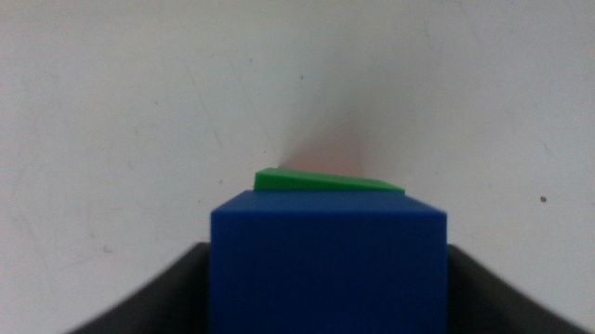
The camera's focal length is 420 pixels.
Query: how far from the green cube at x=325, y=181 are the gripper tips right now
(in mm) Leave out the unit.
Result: 99
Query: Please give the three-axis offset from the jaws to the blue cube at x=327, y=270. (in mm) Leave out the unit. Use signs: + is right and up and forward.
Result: (2, 10, -10)
